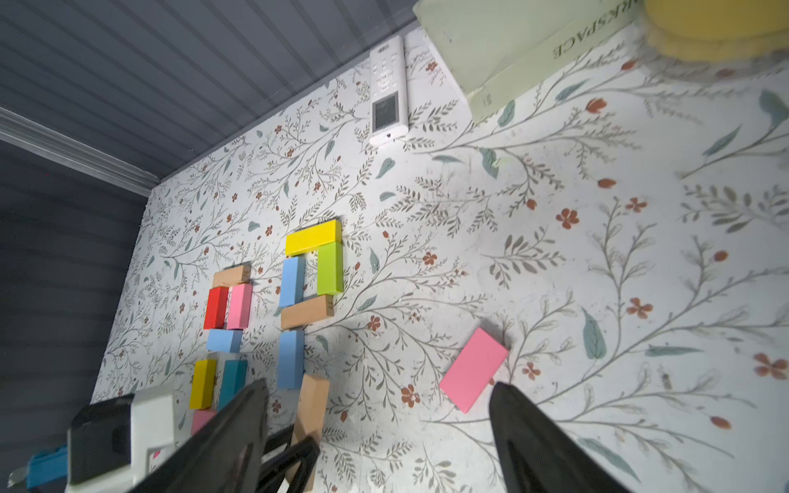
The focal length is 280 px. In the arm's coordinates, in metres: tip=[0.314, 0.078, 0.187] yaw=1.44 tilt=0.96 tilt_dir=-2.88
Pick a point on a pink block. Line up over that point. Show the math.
Pink block: at (483, 355)
Spot straight below the gripper: (479, 380)
Error right in the image ≈ 0.006 m
Error up in the image ≈ 0.019 m
Image right, in the arm's axes = (cos(yaw), sin(yaw)) = (cos(1.44), sin(1.44)) = (0.130, 0.991)
Image up, in the arm's axes = (-sin(yaw), cos(yaw)) = (-0.991, 0.130)
Move = error right × image right + error up × image up = 0.006 × (0.130, 0.991) + 0.019 × (-0.991, 0.130) = (-0.018, 0.008) m
Target = tip + move = (0.314, 0.078) + (-0.018, 0.008) = (0.296, 0.086) m
Distance to move = √((-0.018)² + 0.008²) = 0.01970 m
Lined up before moving (within 0.02 m)? 0.01970 < 0.02, so yes
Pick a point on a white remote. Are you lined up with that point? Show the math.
White remote: at (387, 57)
Spot straight below the gripper: (479, 380)
Error right in the image ≈ -0.075 m
Error up in the image ≈ 0.389 m
Image right, in the arm's axes = (cos(yaw), sin(yaw)) = (cos(1.44), sin(1.44)) = (0.130, 0.991)
Image up, in the arm's axes = (-sin(yaw), cos(yaw)) = (-0.991, 0.130)
Move = error right × image right + error up × image up = -0.075 × (0.130, 0.991) + 0.389 × (-0.991, 0.130) = (-0.395, -0.024) m
Target = tip + move = (0.314, 0.078) + (-0.395, -0.024) = (-0.081, 0.054) m
Distance to move = √((-0.395)² + (-0.024)²) = 0.396 m
Lined up (within 0.02 m)? 0.396 ≥ 0.02, so no
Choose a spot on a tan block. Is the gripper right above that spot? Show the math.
Tan block: at (308, 312)
Spot straight below the gripper: (479, 380)
Error right in the image ≈ -0.195 m
Error up in the image ≈ 0.066 m
Image right, in the arm's axes = (cos(yaw), sin(yaw)) = (cos(1.44), sin(1.44)) = (0.130, 0.991)
Image up, in the arm's axes = (-sin(yaw), cos(yaw)) = (-0.991, 0.130)
Move = error right × image right + error up × image up = -0.195 × (0.130, 0.991) + 0.066 × (-0.991, 0.130) = (-0.091, -0.185) m
Target = tip + move = (0.314, 0.078) + (-0.091, -0.185) = (0.223, -0.107) m
Distance to move = √((-0.091)² + (-0.185)²) = 0.206 m
Lined up (within 0.02 m)? 0.206 ≥ 0.02, so no
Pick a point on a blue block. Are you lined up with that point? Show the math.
Blue block: at (291, 339)
Spot straight below the gripper: (479, 380)
Error right in the image ≈ -0.219 m
Error up in the image ≈ 0.037 m
Image right, in the arm's axes = (cos(yaw), sin(yaw)) = (cos(1.44), sin(1.44)) = (0.130, 0.991)
Image up, in the arm's axes = (-sin(yaw), cos(yaw)) = (-0.991, 0.130)
Move = error right × image right + error up × image up = -0.219 × (0.130, 0.991) + 0.037 × (-0.991, 0.130) = (-0.065, -0.212) m
Target = tip + move = (0.314, 0.078) + (-0.065, -0.212) = (0.249, -0.134) m
Distance to move = √((-0.065)² + (-0.212)²) = 0.222 m
Lined up (within 0.02 m)? 0.222 ≥ 0.02, so no
